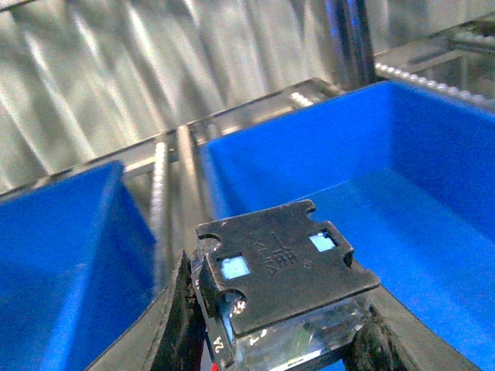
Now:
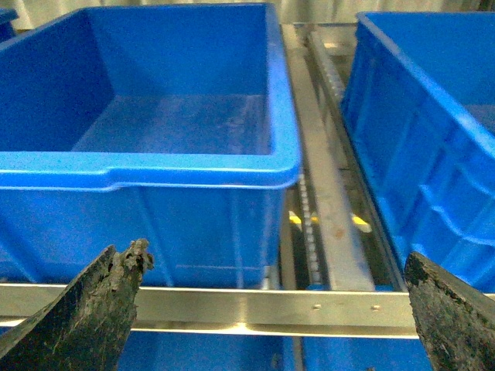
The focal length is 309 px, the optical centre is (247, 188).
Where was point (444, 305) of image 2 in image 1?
on the gripper
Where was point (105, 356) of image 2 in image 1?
on the gripper
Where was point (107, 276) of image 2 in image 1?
on the gripper
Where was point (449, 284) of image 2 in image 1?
on the gripper
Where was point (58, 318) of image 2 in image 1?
on the gripper
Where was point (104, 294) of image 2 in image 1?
on the gripper
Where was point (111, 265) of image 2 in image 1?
on the gripper
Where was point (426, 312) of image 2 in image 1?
on the gripper
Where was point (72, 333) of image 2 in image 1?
on the gripper
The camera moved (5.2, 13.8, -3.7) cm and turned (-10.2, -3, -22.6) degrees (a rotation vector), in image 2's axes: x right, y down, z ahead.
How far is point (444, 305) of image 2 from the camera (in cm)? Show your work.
Match in image 1: it moves with the camera, so can't triangulate
Depth: about 8.0 cm
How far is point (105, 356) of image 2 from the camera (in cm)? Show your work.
Match in image 1: it moves with the camera, so can't triangulate
Depth: about 8.0 cm
